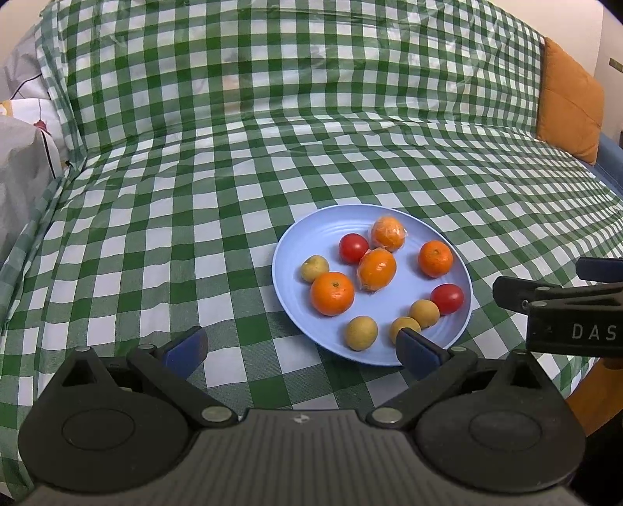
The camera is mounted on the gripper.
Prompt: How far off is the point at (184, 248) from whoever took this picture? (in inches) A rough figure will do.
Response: 12

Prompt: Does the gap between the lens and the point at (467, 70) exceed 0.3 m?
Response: yep

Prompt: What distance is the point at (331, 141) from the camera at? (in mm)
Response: 479

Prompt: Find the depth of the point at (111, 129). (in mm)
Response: 440

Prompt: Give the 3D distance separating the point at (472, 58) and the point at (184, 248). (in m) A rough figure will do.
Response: 0.83

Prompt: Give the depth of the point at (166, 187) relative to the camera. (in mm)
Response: 376

